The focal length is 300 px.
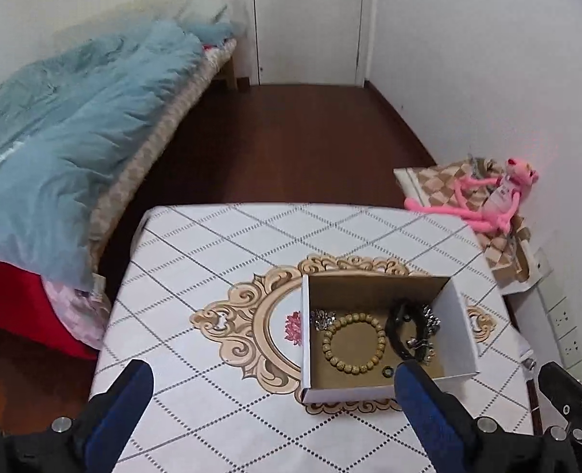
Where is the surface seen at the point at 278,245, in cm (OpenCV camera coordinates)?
(-1.8, 1.3, 42.5)

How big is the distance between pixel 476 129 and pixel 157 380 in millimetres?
1245

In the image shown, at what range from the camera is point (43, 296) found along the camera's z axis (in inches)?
15.35

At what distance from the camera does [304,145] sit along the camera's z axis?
1.509 meters

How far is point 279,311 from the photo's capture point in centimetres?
35.3

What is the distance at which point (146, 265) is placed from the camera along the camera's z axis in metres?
0.394

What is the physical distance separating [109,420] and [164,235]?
40.3cm

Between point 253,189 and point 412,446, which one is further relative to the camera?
point 253,189

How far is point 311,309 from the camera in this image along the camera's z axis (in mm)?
348

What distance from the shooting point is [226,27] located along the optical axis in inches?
60.63

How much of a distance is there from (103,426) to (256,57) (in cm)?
248.4

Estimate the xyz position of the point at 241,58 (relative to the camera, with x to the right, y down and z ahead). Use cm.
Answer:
(-36.5, -143.3, 203.5)

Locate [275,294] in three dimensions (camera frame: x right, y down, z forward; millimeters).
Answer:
(-20, 73, 369)

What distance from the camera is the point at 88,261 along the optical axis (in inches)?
15.55

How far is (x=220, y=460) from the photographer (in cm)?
22.7

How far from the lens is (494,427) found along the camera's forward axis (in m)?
0.059

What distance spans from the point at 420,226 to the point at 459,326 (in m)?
0.220

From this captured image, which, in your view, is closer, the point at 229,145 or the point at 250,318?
the point at 250,318

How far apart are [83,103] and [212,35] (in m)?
1.175

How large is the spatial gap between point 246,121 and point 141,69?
3.221ft

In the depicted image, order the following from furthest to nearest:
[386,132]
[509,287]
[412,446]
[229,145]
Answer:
1. [386,132]
2. [229,145]
3. [509,287]
4. [412,446]

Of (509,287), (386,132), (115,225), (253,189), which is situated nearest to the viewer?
(115,225)

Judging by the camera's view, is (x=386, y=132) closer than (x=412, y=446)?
No
